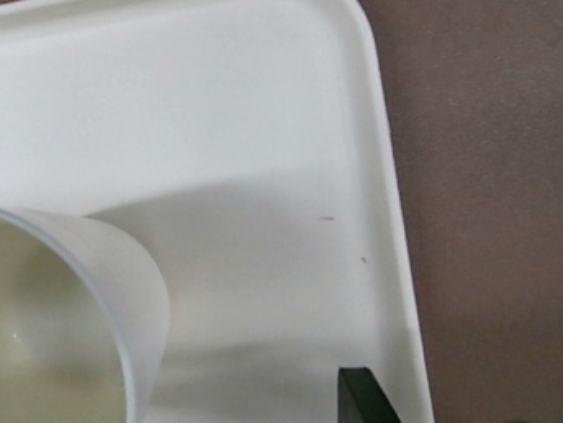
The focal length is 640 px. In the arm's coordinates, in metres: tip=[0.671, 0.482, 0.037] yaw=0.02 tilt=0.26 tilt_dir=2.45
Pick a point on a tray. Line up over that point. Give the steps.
Tray: at (197, 105)
Spot straight below the gripper: (169, 356)
Error right in the image ≈ 0.006 m
Error up in the image ≈ 0.074 m
Image right, in the arm's axes = (cos(yaw), sin(yaw)) = (cos(0.02), sin(0.02)) = (1.000, 0.020)
Image up, in the arm's axes = (-sin(yaw), cos(yaw)) = (-0.020, 1.000)
Move = error right × image right + error up × image up = 0.006 × (1.000, 0.020) + 0.074 × (-0.020, 1.000) = (0.005, 0.074) m
Goal = tip + move = (0.671, 0.482) + (0.005, 0.074) = (0.676, 0.556) m
Length of the move = √(0.005² + 0.074²) = 0.074 m
Lined up already (within 0.02 m)? 0.074 ≥ 0.02, so no
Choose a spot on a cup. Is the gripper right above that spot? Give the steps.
Cup: at (45, 305)
Spot straight below the gripper: (169, 356)
Error right in the image ≈ -0.043 m
Error up in the image ≈ 0.012 m
Image right, in the arm's axes = (cos(yaw), sin(yaw)) = (cos(0.02), sin(0.02)) = (1.000, 0.020)
Image up, in the arm's axes = (-sin(yaw), cos(yaw)) = (-0.020, 1.000)
Move = error right × image right + error up × image up = -0.043 × (1.000, 0.020) + 0.012 × (-0.020, 1.000) = (-0.043, 0.011) m
Goal = tip + move = (0.671, 0.482) + (-0.043, 0.011) = (0.628, 0.493) m
Length of the move = √((-0.043)² + 0.011²) = 0.044 m
Lined up (within 0.02 m)? 0.044 ≥ 0.02, so no
